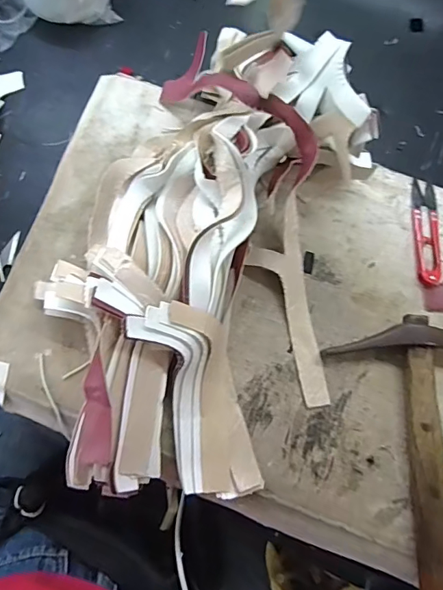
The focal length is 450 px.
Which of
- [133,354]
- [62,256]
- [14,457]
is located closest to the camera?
[133,354]

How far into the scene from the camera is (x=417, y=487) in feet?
1.173

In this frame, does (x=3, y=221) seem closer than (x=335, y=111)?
No

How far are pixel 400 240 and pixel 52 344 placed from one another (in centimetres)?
31.1

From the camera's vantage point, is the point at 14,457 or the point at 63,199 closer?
the point at 63,199

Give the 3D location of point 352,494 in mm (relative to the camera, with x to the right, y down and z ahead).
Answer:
(96, 146, 364)

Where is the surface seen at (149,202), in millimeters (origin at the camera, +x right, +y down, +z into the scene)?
(-59, -76, 352)

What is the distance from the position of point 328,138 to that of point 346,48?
67mm

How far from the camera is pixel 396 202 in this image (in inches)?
16.37

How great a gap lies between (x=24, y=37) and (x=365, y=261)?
15.87 inches

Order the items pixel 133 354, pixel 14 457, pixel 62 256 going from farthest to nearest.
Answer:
pixel 14 457 → pixel 62 256 → pixel 133 354

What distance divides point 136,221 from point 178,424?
15.7 cm

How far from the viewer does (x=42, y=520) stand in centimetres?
41.8

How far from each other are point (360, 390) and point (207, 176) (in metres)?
0.210

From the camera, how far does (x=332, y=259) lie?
15.64 inches

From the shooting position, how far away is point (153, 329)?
311 mm

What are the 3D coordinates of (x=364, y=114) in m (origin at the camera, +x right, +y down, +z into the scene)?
(0.104, -0.133, 0.323)

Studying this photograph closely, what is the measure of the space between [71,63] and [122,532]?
0.458m

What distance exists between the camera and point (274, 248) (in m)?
0.391

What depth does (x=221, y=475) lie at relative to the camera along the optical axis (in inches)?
13.45

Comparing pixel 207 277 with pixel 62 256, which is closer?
pixel 207 277

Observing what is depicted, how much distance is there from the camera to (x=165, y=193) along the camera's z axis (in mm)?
352

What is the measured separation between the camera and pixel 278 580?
42.6 centimetres
